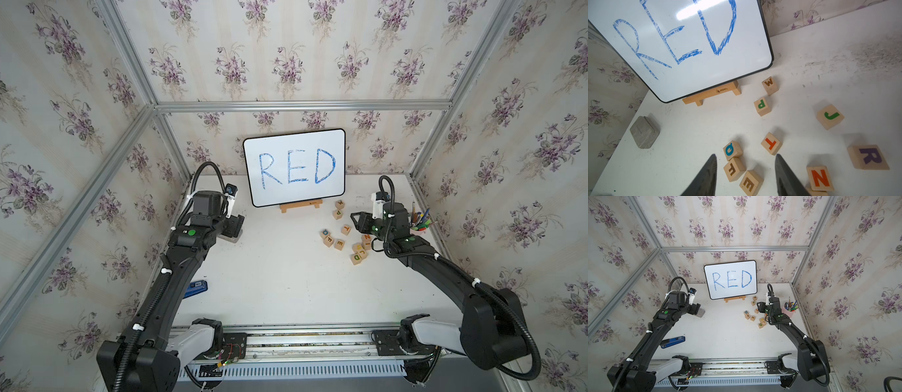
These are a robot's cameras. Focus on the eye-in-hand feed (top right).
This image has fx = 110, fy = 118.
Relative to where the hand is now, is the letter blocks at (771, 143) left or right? right
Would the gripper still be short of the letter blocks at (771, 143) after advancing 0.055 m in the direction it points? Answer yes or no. yes
